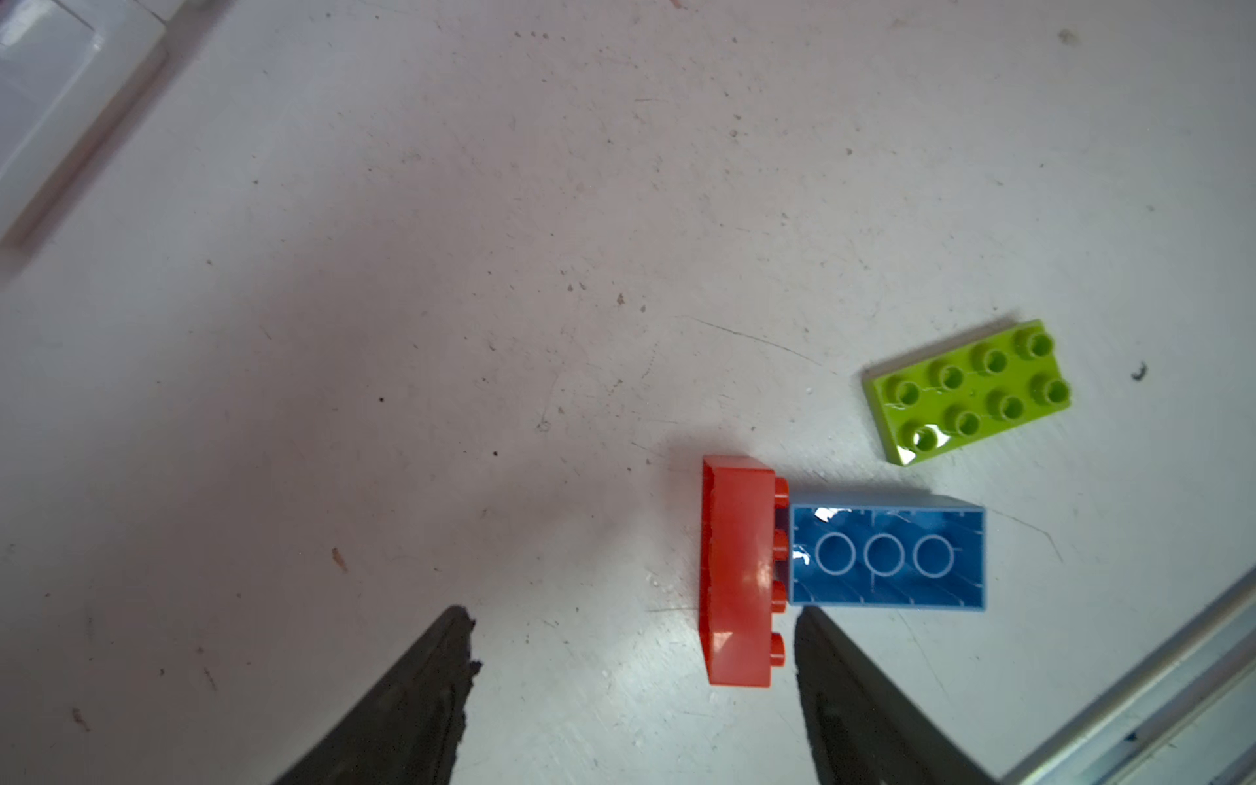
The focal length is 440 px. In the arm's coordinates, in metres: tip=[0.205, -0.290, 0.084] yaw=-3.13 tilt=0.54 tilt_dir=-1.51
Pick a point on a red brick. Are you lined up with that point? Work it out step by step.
Red brick: at (738, 571)
Where the gripper would land: (633, 542)
Gap right in the picture: about 0.034 m
Gap up in the picture: about 0.000 m
Picture right, in the arm's axes = (cos(yaw), sin(yaw)) = (cos(-3.13), sin(-3.13)) = (-1.000, -0.012)
Picture up, in the arm's axes = (-sin(yaw), cos(yaw)) = (0.012, -1.000)
Move = gap right * picture right + gap up * picture up = 0.034 * (-1.000, -0.012) + 0.000 * (0.012, -1.000) = (-0.034, 0.000) m
New position = tip + move = (0.205, -0.290) + (-0.034, 0.000) = (0.171, -0.290) m
Length of the move = sqrt((-0.034)^2 + 0.000^2) = 0.034 m
Lined up (within 0.02 m)? 0.034 >= 0.02, so no
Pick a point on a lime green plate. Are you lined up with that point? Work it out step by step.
Lime green plate: at (969, 391)
Where the gripper would land: (633, 542)
Gap right in the picture: about 0.121 m
Gap up in the picture: about 0.053 m
Picture right, in the arm's axes = (cos(yaw), sin(yaw)) = (cos(-3.13), sin(-3.13)) = (-1.000, -0.012)
Picture up, in the arm's axes = (-sin(yaw), cos(yaw)) = (0.012, -1.000)
Move = gap right * picture right + gap up * picture up = 0.121 * (-1.000, -0.012) + 0.053 * (0.012, -1.000) = (-0.120, -0.054) m
New position = tip + move = (0.205, -0.290) + (-0.120, -0.054) = (0.085, -0.344) m
Length of the move = sqrt((-0.120)^2 + (-0.054)^2) = 0.132 m
Lined up (within 0.02 m)? 0.132 >= 0.02, so no
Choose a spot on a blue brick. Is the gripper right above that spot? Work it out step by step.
Blue brick: at (887, 557)
Where the gripper would land: (633, 542)
Gap right in the picture: about 0.086 m
Gap up in the picture: about 0.000 m
Picture right, in the arm's axes = (cos(yaw), sin(yaw)) = (cos(-3.13), sin(-3.13)) = (-1.000, -0.012)
Picture up, in the arm's axes = (-sin(yaw), cos(yaw)) = (0.012, -1.000)
Move = gap right * picture right + gap up * picture up = 0.086 * (-1.000, -0.012) + 0.000 * (0.012, -1.000) = (-0.086, -0.001) m
New position = tip + move = (0.205, -0.290) + (-0.086, -0.001) = (0.119, -0.291) m
Length of the move = sqrt((-0.086)^2 + (-0.001)^2) = 0.086 m
Lined up (within 0.02 m)? 0.086 >= 0.02, so no
